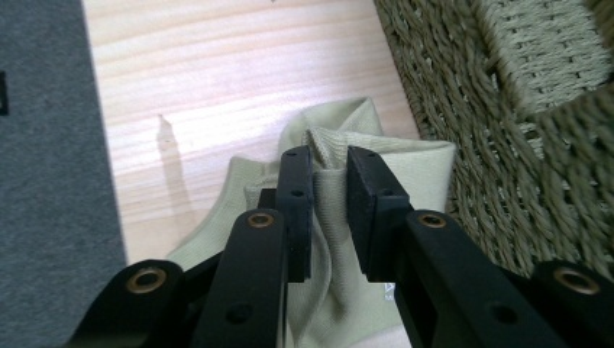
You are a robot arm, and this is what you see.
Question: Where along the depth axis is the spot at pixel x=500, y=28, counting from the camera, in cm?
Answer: Close to 11.6 cm.

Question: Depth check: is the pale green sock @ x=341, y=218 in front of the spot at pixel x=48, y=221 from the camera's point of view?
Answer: yes

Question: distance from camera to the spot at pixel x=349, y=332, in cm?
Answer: 13.0 cm.

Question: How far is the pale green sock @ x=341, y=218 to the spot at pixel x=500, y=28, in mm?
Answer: That's roughly 93 mm.

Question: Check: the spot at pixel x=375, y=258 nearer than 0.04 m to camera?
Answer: no

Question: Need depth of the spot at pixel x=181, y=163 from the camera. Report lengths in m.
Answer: 0.170 m, roughly.

